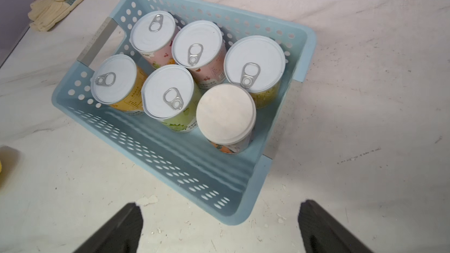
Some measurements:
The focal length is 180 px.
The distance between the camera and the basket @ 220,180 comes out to 0.248 metres.
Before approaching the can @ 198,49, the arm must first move 0.029 metres left and 0.041 metres up.
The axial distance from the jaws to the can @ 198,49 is 0.199 metres.
